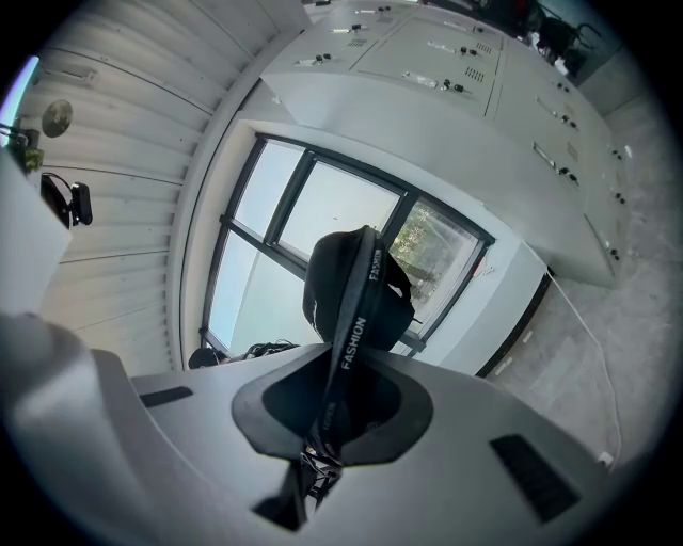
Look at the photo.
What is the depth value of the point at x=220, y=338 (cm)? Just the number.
181.6
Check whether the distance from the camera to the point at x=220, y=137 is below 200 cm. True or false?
True.
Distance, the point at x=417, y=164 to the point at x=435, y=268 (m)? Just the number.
0.701
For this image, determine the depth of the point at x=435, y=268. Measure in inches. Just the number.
41.2
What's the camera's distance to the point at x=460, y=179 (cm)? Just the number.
58.1
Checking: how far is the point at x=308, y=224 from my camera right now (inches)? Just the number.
49.4
